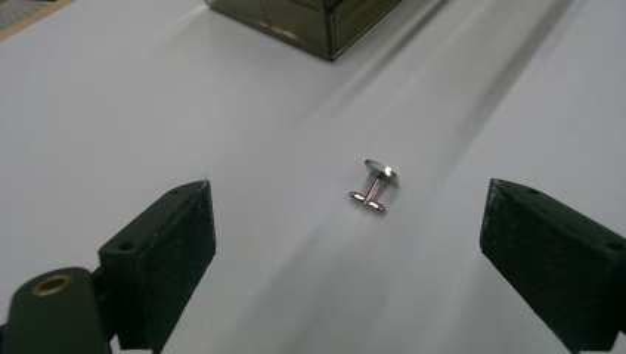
Operator: Camera-wise, point (328,245) or point (142,154), which is closer?
Robot: point (328,245)
Operator: Is point (369,152) nearer to the point the photo was taken from than point (81,39)?
Robot: yep
Operator: Identify whichever of point (495,255) and point (39,235) lies farther from the camera.
Robot: Probably point (39,235).
Operator: Find the distance between point (325,136) and the camera.
Robot: Roughly 177 mm from the viewpoint.
